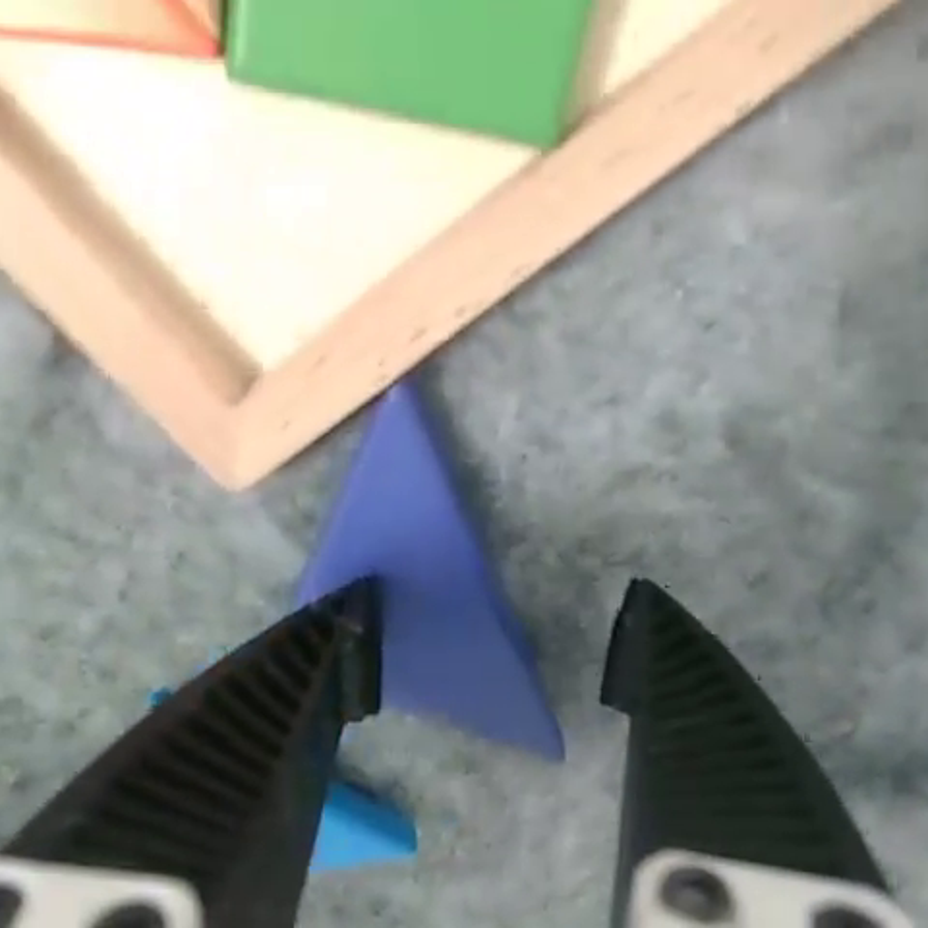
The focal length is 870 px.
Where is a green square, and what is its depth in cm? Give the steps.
Pixel: (480, 66)
Endpoints: (229, 73), (575, 73)
Apparent size = 575 − 229 = 346 px
True size ≈ 3.6 cm
Distance = focal length × true size / apparent size = 870 × 3.6 / 346 = 9.1 cm
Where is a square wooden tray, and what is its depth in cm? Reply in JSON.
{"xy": [256, 256], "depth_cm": 10.8}
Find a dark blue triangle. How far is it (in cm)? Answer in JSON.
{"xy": [459, 658], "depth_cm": 13.1}
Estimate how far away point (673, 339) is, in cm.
11.5
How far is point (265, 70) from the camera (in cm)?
9.1
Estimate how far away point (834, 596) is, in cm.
13.1
